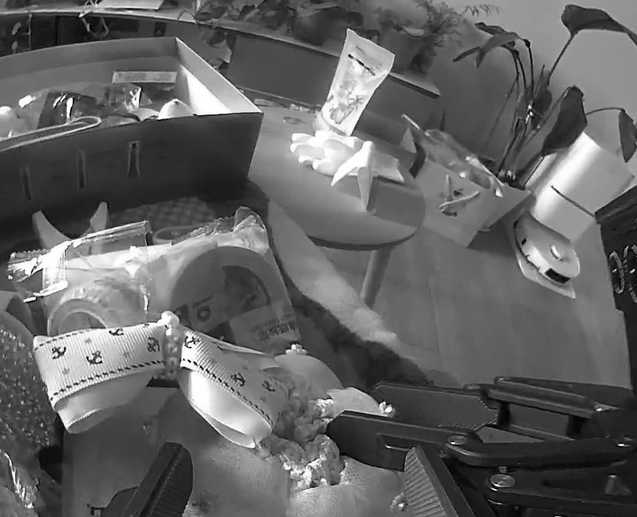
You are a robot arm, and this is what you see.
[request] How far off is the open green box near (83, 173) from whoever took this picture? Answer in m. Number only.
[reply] 0.232
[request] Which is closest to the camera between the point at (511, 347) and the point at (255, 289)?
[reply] point at (255, 289)
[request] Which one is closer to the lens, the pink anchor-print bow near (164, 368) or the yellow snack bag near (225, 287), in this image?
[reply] pink anchor-print bow
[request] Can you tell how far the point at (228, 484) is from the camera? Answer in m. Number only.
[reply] 0.113
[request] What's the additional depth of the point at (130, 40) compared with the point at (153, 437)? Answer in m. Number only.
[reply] 0.237
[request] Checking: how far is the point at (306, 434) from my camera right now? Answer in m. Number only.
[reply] 0.130
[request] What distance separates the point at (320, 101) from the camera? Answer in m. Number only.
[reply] 1.339
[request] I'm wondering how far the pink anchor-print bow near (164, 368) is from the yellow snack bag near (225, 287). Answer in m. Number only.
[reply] 0.067
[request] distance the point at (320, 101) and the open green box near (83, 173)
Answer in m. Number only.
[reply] 1.215
